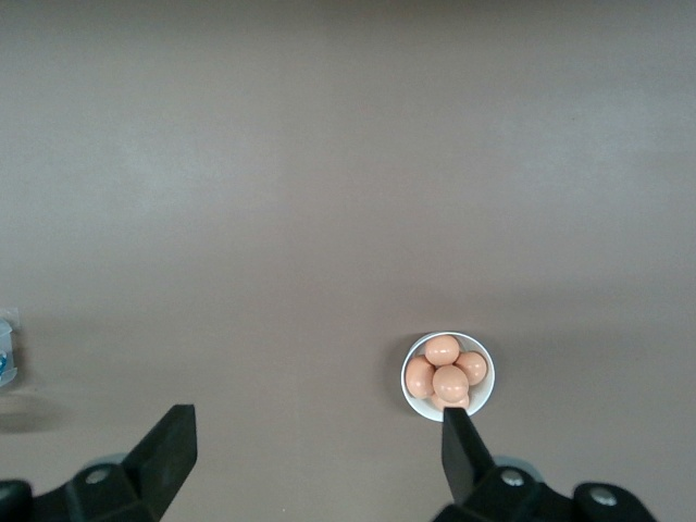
[request] how far apart the orange-brown egg @ (419, 370) and the bowl @ (480, 392)
A rough figure will do.
[reply] 9 centimeters
[request] How wide is the orange-brown egg @ (419, 370) from the gripper's point of view? A rough figure will do.
[reply] 3 centimeters
[request] Need the orange-brown egg @ (419, 370)'s length. A rough figure will do.
[reply] 5 centimeters
